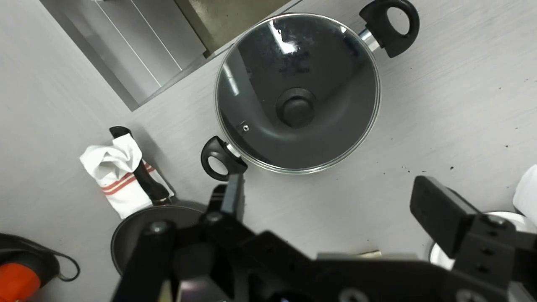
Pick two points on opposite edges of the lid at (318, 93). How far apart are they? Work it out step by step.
Actual size ≈ 24.6 cm
Endpoints: (215, 93), (380, 93)
Apparent size = 380 - 215 = 165 px
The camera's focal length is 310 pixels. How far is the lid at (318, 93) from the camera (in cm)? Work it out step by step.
Depth = focal length × actual size / apparent size = 310 × 24.6 / 165 = 46.2 cm
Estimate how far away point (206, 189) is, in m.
0.675
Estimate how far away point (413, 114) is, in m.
0.573
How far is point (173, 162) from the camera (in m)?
0.649
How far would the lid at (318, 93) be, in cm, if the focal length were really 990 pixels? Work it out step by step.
Depth = focal length × actual size / apparent size = 990 × 24.6 / 165 = 147.6 cm
